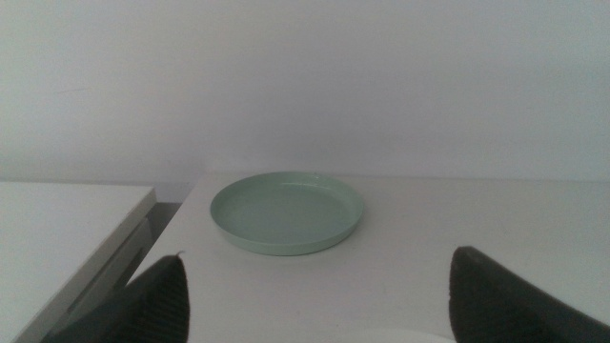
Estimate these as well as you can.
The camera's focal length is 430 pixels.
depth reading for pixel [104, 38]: 0.597 metres
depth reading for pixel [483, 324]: 0.099 metres
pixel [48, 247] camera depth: 0.481 metres
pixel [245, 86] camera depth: 0.613 metres
